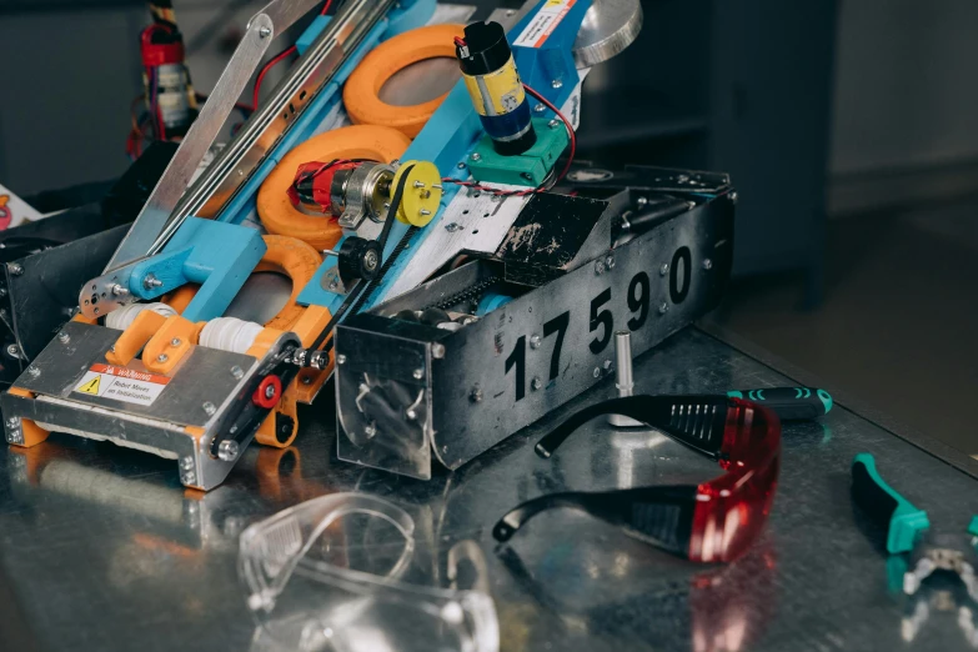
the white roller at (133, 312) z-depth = 1.172 m.
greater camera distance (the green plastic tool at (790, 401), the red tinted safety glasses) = The green plastic tool.
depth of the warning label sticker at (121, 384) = 1.121 m.
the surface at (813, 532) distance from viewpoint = 1.034 m.
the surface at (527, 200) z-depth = 1.226 m.
